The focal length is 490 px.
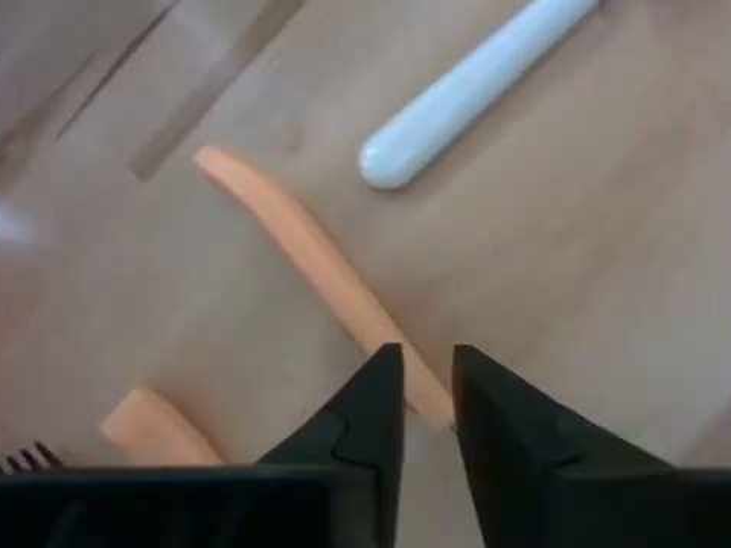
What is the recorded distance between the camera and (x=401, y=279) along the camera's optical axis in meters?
0.147

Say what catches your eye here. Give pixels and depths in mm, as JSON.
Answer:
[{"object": "orange-handled fork", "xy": [303, 250], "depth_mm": 146}]

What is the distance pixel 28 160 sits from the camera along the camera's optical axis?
191 mm

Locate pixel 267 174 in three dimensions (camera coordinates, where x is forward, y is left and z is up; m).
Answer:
(0.164, 0.032, 0.033)

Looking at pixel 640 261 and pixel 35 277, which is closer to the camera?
pixel 640 261

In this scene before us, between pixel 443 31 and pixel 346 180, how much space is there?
0.058m

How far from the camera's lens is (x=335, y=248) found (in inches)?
5.97

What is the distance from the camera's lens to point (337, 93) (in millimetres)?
164

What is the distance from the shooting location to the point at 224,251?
0.535 ft

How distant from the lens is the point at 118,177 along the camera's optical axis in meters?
0.179

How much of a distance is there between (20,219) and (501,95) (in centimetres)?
17.7

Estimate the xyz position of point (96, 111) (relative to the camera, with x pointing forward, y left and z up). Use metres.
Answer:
(0.187, 0.100, 0.060)

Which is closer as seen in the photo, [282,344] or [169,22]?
[282,344]

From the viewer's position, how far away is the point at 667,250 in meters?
0.131

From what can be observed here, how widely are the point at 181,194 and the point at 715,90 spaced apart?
16.8 centimetres

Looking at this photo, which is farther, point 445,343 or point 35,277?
point 35,277

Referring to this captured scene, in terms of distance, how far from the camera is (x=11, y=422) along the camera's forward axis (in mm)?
171

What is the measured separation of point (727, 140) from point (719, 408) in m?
0.073
